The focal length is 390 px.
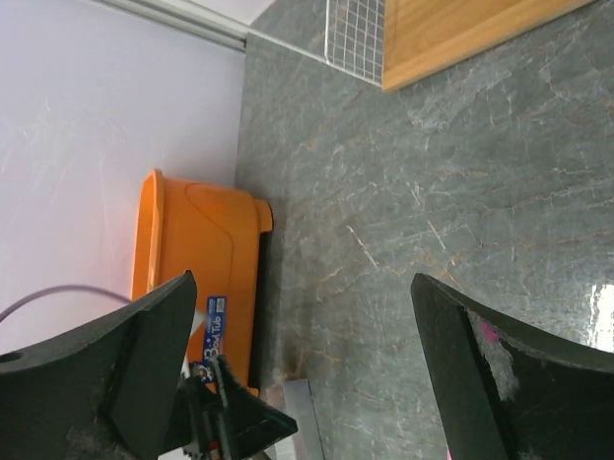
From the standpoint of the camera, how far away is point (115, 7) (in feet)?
2.19

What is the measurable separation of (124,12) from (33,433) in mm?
796

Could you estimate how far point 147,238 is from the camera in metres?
0.71

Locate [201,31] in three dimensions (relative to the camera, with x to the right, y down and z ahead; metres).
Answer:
(-0.202, -0.382, 0.733)

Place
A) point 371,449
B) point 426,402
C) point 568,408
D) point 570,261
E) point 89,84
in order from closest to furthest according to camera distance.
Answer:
point 568,408
point 570,261
point 426,402
point 371,449
point 89,84

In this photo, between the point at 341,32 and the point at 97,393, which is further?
the point at 341,32

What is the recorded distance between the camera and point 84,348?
79 millimetres

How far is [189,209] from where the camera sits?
50.5 cm

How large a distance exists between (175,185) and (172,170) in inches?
9.63

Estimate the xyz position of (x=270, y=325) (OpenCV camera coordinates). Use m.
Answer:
(-0.053, 0.140, 0.566)

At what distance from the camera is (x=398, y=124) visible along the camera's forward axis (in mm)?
380

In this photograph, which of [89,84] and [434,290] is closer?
[434,290]

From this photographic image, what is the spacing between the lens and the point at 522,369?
7.4cm

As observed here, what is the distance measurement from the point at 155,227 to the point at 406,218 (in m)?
0.31

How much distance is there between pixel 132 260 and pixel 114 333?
682 millimetres

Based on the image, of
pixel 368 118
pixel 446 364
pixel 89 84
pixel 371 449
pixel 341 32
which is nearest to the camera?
pixel 446 364

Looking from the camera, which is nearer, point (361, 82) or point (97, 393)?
point (97, 393)

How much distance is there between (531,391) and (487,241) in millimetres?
241

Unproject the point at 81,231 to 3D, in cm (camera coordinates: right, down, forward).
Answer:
(-39.1, 0.3, 66.4)

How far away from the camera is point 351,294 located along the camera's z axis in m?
0.42

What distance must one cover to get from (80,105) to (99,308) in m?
0.35

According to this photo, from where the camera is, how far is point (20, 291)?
0.62 metres

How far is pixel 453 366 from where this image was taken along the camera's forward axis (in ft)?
0.36
